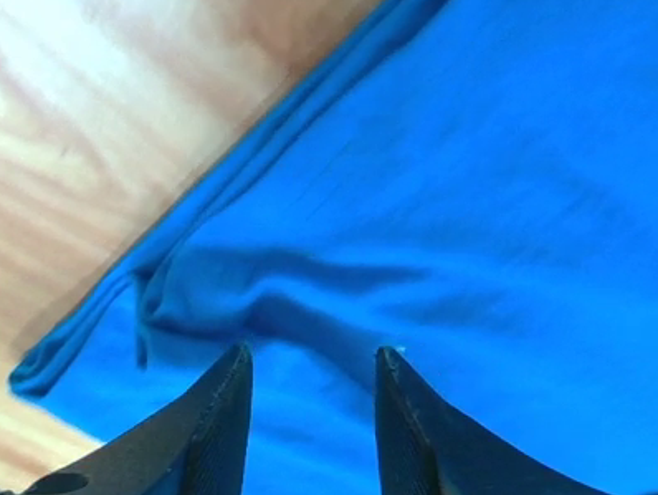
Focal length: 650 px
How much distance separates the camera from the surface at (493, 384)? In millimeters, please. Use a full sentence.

Looking through the camera, the surface at (493, 384) is about 210 millimeters away.

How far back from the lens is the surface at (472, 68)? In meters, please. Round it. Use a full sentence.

In this image, the depth of the surface at (472, 68) is roughly 0.15 meters.

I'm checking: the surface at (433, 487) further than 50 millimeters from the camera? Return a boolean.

true

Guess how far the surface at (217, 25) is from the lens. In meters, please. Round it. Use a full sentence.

The camera is separated from the surface at (217, 25) by 0.14 meters.

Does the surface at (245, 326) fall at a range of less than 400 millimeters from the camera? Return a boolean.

true

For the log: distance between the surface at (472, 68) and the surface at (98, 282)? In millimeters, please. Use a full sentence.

As the crow flies, the surface at (472, 68) to the surface at (98, 282) is 116 millimeters.

